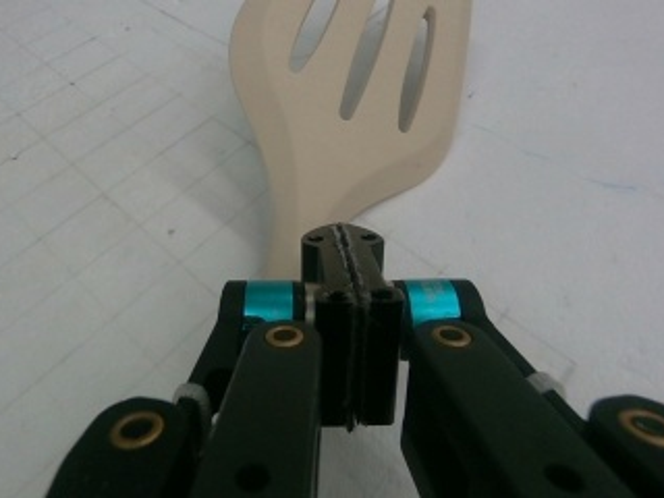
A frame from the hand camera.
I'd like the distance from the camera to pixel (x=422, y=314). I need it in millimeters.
77 mm
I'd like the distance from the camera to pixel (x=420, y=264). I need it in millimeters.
132 mm
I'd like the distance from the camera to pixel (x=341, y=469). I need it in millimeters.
102 mm
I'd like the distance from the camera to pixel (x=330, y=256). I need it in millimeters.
86 mm
